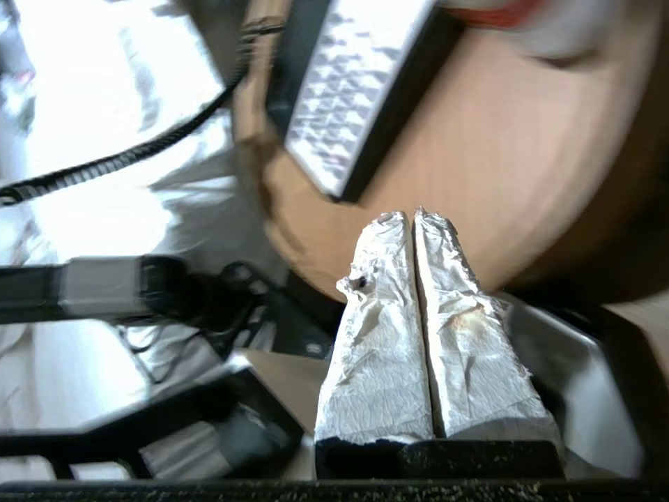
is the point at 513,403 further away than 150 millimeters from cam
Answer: no
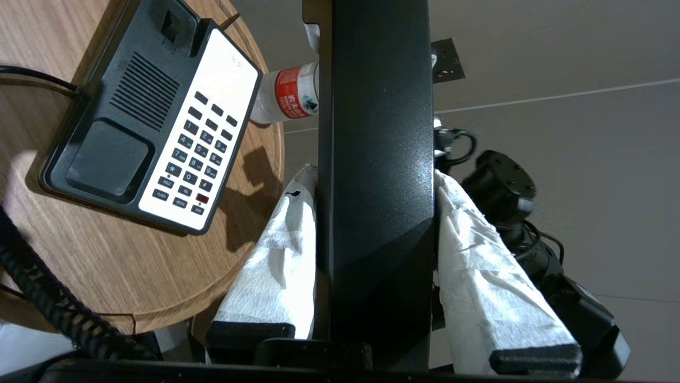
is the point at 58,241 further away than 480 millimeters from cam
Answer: no
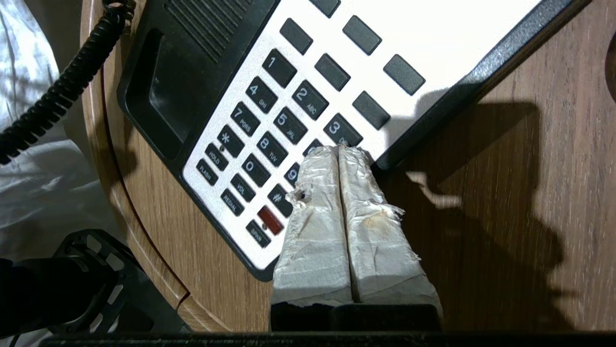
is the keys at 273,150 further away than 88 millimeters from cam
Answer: yes
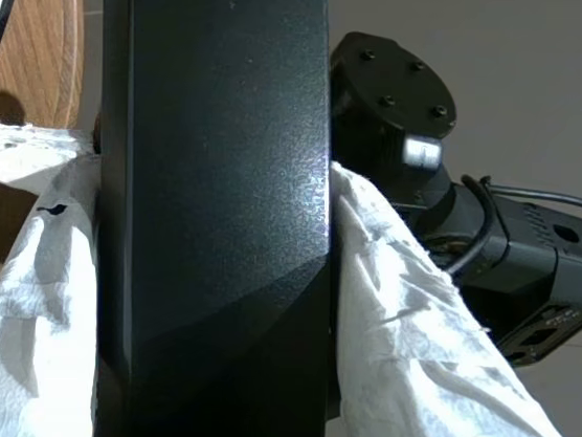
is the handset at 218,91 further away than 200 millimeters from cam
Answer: no
